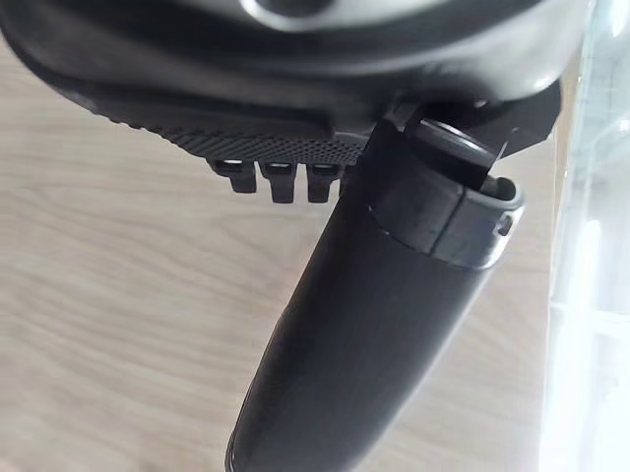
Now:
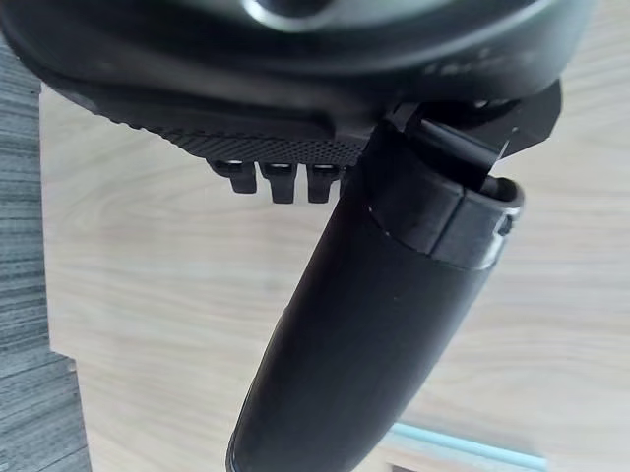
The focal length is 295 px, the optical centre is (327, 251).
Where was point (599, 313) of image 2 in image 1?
hidden
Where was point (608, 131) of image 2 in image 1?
hidden
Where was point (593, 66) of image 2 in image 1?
hidden
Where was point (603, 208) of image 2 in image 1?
hidden
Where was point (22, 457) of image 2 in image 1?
out of view
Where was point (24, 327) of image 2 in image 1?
out of view
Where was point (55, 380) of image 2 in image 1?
out of view
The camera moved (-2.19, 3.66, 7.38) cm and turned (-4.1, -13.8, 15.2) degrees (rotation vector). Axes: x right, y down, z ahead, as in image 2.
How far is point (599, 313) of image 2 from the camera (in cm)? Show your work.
Match in image 1: hidden, so can't triangulate
Depth by eye ≈ 21.8 cm
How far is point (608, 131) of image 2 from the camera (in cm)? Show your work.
Match in image 1: hidden, so can't triangulate
Depth by eye ≈ 20.8 cm
